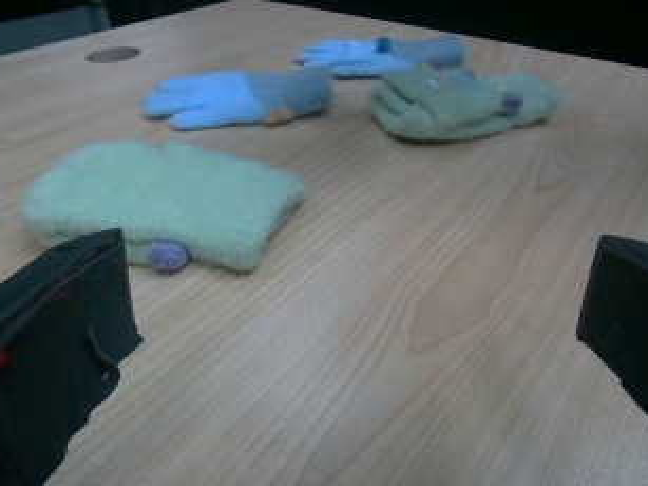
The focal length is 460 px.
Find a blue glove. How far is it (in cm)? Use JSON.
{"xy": [235, 96], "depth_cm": 31.3}
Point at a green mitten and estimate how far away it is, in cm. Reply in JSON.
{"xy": [165, 201], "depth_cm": 19.9}
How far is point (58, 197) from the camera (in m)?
0.193
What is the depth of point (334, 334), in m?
0.162
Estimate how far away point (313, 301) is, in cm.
17.5
